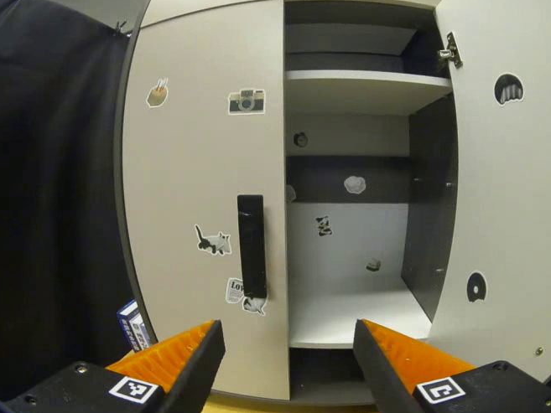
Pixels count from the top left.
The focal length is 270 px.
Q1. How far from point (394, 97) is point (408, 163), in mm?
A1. roughly 221 millimeters

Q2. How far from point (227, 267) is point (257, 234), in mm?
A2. roughly 91 millimeters

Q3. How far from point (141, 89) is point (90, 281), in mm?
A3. roughly 744 millimeters

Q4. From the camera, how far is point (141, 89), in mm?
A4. roughly 336 millimeters

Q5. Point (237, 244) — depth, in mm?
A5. roughly 342 millimeters

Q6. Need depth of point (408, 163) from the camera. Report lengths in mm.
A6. roughly 550 millimeters

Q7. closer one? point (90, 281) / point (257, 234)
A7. point (257, 234)

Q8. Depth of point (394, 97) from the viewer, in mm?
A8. roughly 382 millimeters

